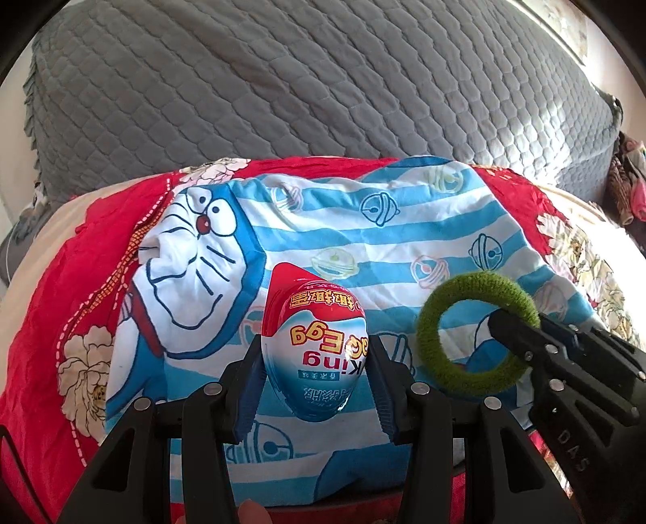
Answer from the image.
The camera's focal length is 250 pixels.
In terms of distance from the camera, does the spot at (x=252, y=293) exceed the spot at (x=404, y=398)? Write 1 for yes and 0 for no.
1
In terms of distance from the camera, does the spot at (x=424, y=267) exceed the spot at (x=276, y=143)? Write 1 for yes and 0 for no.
0
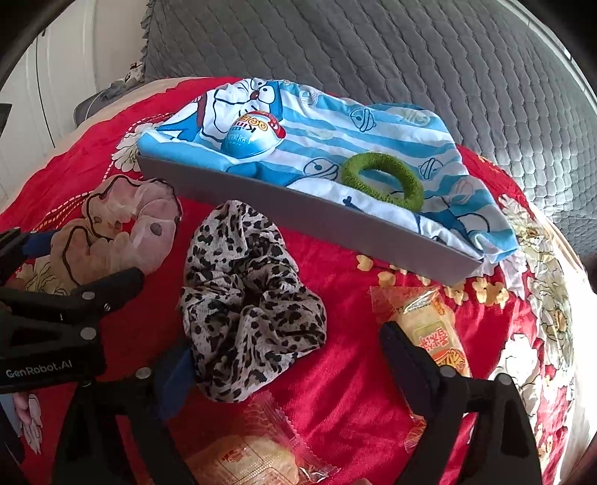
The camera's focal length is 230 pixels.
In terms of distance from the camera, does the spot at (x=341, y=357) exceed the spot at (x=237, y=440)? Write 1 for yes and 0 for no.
1
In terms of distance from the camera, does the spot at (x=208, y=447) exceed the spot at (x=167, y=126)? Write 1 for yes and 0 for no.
0
